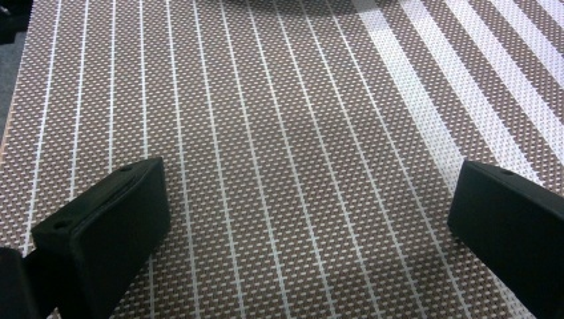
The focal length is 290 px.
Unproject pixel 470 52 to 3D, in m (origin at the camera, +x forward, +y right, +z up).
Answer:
(0.129, 0.085, 0.048)

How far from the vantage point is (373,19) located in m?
0.138

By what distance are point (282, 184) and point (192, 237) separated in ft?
0.115

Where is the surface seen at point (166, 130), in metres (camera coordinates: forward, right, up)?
(0.112, -0.045, 0.011)

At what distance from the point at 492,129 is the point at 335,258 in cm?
8.1

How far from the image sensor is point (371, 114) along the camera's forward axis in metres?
0.115

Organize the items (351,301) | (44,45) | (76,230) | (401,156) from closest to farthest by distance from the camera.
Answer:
1. (76,230)
2. (351,301)
3. (401,156)
4. (44,45)

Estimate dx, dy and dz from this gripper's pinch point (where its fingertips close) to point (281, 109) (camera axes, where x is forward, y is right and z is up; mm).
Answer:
(2, -10, 28)

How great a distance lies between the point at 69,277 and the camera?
53 mm

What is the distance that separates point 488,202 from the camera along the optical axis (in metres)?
0.072

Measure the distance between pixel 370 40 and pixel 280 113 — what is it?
5.8 cm

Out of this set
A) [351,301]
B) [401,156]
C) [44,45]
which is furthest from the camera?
[44,45]

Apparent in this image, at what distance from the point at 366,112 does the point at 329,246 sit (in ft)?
0.181

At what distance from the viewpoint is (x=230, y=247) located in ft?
0.305

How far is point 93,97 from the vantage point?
119 millimetres

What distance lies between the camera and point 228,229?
0.096 metres

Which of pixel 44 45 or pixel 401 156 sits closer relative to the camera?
pixel 401 156

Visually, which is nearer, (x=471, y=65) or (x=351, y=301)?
(x=351, y=301)

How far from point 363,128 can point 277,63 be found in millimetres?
47

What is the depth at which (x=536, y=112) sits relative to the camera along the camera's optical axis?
0.115 m

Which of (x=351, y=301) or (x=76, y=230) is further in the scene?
(x=351, y=301)

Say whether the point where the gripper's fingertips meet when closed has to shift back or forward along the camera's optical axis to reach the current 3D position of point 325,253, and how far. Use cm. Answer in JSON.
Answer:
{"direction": "back", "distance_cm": 2.1}

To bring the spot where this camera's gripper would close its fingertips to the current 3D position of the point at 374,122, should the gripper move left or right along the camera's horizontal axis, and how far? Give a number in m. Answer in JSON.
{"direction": "right", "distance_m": 0.027}

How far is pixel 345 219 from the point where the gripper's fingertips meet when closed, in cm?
2.4

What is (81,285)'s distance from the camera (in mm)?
53

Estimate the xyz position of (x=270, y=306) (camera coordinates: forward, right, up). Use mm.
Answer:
(86, -3, -44)

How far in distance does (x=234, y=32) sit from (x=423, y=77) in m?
0.087
